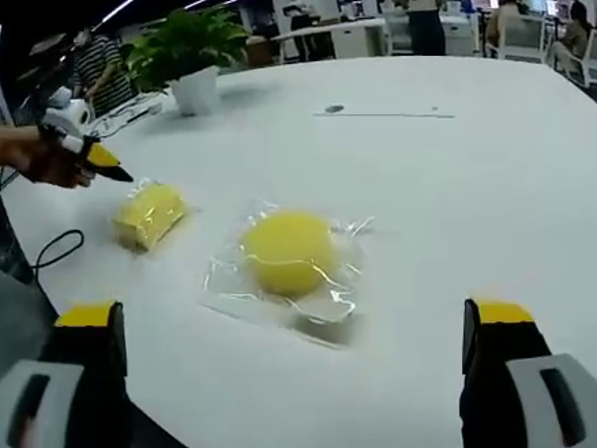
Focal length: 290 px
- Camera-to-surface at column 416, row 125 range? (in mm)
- 446 mm
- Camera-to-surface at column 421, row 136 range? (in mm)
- 417 mm
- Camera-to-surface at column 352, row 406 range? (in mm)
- 169 mm
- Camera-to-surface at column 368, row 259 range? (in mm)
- 266 mm
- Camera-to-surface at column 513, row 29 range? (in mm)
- 1411 mm
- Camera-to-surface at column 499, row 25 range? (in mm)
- 1505 mm
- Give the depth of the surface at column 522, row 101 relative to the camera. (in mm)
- 448 mm
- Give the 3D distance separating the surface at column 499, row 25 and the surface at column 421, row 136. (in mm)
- 2345 mm
